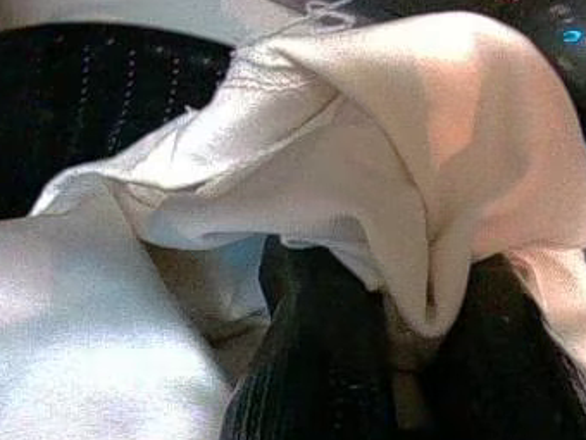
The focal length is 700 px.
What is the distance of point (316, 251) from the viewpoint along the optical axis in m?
0.076

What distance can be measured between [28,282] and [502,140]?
66 millimetres

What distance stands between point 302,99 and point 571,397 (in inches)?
1.66

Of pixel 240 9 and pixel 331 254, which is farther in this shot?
pixel 240 9

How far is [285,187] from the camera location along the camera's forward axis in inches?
3.14

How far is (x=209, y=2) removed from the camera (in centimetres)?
47.2

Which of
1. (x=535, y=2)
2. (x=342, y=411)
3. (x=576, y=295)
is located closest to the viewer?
(x=342, y=411)

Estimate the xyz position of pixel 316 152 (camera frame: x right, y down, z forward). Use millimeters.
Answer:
(3, -7, 78)

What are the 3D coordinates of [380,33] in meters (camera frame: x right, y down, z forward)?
(0.010, -0.020, 0.076)

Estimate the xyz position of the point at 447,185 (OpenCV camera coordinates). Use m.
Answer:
(0.017, -0.004, 0.074)

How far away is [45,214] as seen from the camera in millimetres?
110

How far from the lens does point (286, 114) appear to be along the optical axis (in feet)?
0.268

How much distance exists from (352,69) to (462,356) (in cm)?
3.1

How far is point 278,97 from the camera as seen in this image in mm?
83

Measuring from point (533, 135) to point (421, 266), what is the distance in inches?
0.82

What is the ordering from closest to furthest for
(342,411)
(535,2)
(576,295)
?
(342,411) < (576,295) < (535,2)

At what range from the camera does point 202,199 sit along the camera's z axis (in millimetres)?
95

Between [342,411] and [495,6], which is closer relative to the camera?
[342,411]

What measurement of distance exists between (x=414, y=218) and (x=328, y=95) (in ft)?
0.057

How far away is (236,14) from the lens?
479mm

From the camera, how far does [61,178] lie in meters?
0.116

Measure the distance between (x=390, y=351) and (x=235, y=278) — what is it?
38mm

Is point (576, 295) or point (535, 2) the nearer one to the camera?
point (576, 295)
